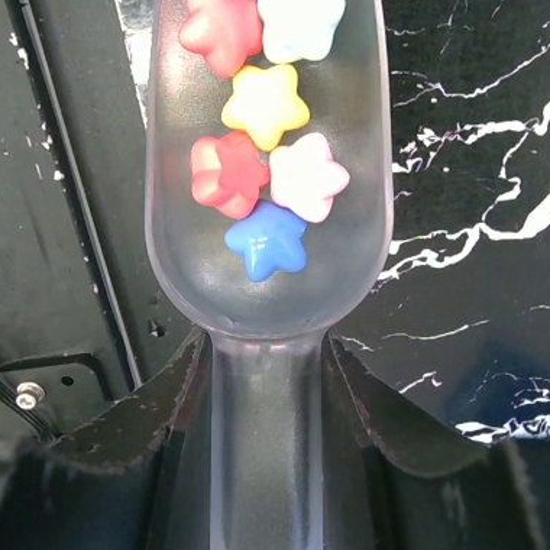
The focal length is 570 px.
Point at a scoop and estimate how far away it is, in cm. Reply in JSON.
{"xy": [267, 324], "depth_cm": 13.2}
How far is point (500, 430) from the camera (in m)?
0.324
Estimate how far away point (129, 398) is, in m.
0.096
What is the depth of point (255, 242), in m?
0.133
